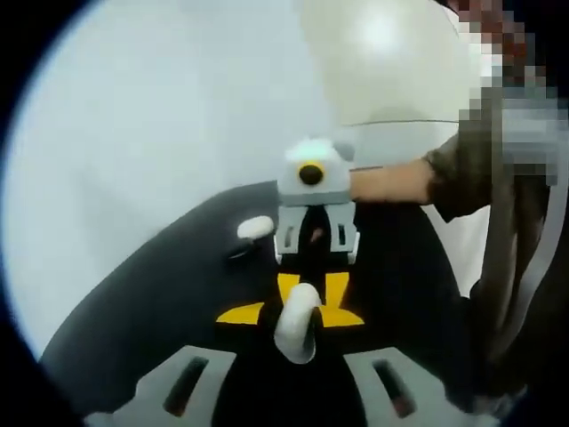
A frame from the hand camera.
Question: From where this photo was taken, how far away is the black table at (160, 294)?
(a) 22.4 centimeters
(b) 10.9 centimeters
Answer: a

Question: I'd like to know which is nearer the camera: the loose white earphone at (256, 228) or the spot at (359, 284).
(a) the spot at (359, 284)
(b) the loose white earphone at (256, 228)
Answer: a

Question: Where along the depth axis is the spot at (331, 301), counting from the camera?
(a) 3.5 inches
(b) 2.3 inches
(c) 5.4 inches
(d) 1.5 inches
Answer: c

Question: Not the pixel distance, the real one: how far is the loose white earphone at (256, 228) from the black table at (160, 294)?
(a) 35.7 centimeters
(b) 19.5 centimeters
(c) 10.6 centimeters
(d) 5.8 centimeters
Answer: b

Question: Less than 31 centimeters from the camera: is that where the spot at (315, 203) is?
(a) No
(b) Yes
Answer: b

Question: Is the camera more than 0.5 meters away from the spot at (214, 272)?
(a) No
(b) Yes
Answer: a

